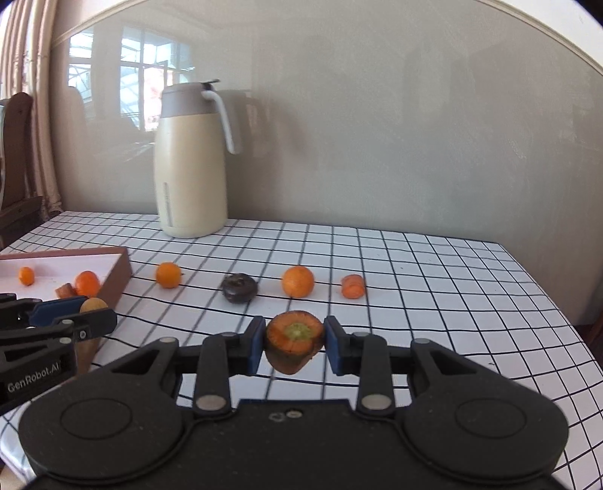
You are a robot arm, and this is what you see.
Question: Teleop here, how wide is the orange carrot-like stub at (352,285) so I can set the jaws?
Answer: around 2.9 centimeters

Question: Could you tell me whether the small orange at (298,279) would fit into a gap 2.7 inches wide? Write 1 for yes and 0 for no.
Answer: 1

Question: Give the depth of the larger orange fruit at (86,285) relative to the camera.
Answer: around 29.3 centimeters

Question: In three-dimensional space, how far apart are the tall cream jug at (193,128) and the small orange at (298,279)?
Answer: around 29.9 centimeters

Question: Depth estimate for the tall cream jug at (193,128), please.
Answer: around 40.2 centimeters

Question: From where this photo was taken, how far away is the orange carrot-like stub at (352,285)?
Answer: around 33.3 centimeters

